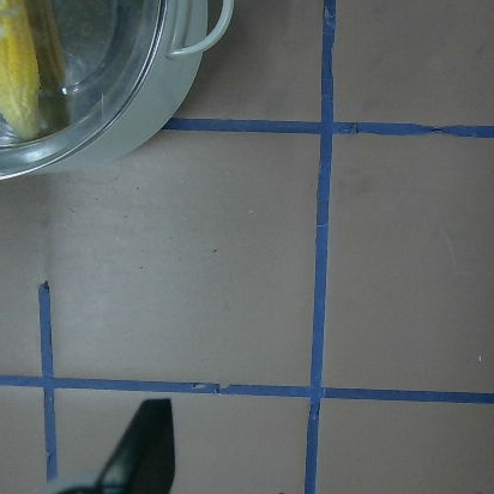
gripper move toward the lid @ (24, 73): left by 8.0 inches, up by 4.9 inches, forward by 9.6 inches
